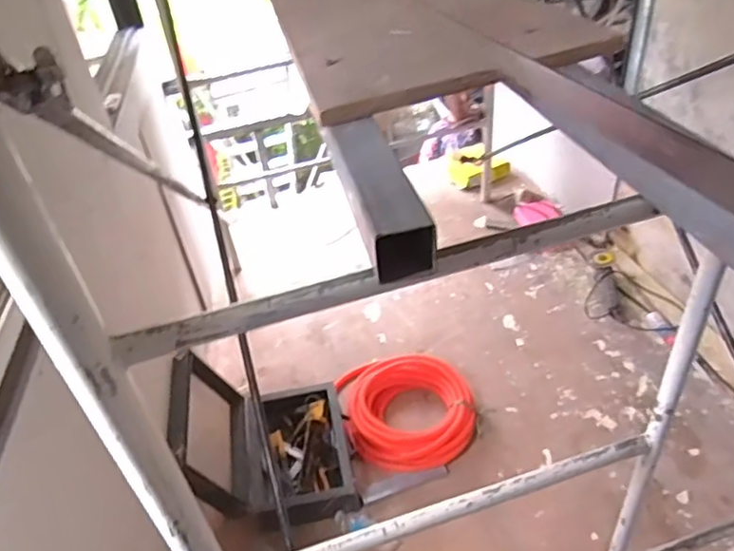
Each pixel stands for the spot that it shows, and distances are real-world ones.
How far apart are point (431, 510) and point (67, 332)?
53.6cm

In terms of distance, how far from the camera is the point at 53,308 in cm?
41.5

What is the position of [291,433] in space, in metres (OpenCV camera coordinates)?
(-0.236, 0.500, 1.885)

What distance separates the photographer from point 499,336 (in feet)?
7.610

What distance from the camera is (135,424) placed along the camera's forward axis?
20.06 inches

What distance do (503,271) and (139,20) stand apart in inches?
71.43

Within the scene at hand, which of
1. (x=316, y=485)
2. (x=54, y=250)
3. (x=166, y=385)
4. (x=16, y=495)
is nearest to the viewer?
(x=54, y=250)

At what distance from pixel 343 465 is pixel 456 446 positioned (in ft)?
1.160

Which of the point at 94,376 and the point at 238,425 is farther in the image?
the point at 238,425

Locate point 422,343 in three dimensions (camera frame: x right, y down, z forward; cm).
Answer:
(21.7, 26.8, 235.7)

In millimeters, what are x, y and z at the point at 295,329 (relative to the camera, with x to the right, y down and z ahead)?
(-279, 212, 2353)

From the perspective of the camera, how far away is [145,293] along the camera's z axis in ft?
6.273

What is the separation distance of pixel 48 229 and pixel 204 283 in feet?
6.759

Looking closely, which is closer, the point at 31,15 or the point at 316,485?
the point at 31,15

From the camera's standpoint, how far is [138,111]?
6.280ft

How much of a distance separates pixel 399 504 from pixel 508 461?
1.187 feet

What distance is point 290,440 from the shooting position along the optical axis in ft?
6.128

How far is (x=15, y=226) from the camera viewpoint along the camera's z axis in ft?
1.244

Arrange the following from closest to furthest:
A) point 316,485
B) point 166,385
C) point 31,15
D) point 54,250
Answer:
1. point 54,250
2. point 31,15
3. point 166,385
4. point 316,485

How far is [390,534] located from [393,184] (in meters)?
0.483

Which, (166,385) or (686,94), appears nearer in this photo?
(166,385)

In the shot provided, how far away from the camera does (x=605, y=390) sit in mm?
2045

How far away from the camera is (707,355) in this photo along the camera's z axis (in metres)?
2.083
